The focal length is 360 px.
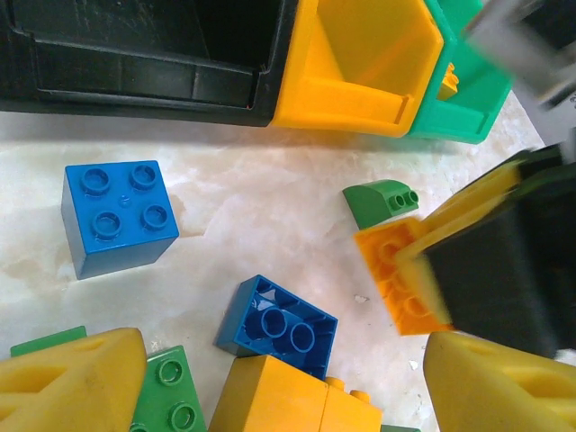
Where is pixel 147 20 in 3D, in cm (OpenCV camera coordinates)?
(-7.9, -11.6, 20.4)

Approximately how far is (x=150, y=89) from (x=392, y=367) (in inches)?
7.82

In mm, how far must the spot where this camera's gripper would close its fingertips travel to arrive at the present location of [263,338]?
67

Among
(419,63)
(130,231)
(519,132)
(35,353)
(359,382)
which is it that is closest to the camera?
(35,353)

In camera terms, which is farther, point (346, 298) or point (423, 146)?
point (423, 146)

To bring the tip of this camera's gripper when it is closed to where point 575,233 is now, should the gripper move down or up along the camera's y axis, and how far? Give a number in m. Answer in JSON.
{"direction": "up", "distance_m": 0.030}

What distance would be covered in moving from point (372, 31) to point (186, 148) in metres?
0.175

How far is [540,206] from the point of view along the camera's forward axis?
111 mm

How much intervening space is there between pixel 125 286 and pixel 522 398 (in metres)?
0.140

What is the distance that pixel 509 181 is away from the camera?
15.5 centimetres

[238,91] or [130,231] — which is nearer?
[130,231]

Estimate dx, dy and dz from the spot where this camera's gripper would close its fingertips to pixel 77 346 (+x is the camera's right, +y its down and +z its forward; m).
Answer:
(-0.047, -0.006, -0.015)

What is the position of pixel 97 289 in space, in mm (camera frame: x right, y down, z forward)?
(-75, 29, 144)

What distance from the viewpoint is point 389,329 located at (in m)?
0.220

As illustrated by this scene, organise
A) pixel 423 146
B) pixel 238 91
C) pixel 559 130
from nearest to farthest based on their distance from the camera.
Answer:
pixel 238 91 → pixel 423 146 → pixel 559 130

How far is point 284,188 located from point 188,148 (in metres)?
0.061

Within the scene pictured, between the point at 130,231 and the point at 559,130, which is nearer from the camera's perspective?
the point at 130,231

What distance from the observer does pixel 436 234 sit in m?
0.148

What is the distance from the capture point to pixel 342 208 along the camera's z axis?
0.238m

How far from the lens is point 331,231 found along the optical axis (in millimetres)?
225

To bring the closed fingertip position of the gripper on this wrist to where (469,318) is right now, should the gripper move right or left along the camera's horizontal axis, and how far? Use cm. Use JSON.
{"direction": "right", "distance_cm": 7.1}

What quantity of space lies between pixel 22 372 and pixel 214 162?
142 mm

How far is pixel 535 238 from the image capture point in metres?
0.116

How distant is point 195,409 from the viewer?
0.128 metres

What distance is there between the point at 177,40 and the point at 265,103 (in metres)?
0.079

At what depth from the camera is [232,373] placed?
15.6 centimetres

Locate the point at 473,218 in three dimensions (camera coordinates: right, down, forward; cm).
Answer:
(7.2, 0.0, 13.3)
